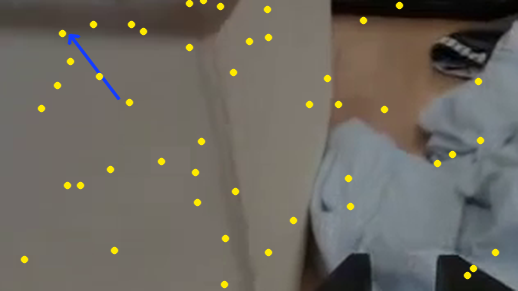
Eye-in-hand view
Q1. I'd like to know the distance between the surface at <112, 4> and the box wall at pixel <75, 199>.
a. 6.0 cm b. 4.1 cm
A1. a

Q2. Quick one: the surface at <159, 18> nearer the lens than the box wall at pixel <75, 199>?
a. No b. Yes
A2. b

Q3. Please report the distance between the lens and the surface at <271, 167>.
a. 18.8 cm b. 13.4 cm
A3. a

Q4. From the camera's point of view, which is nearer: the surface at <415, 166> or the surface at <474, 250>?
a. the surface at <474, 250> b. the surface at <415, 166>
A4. a

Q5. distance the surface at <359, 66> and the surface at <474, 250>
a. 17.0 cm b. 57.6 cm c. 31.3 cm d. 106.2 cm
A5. c

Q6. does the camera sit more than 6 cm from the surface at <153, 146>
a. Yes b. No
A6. a

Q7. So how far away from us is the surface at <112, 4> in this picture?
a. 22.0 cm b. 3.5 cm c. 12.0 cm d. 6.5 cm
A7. c

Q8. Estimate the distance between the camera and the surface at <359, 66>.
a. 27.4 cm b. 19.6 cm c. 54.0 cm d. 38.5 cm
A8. c

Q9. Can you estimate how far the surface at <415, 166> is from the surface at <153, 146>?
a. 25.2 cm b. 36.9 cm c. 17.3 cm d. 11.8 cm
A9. a

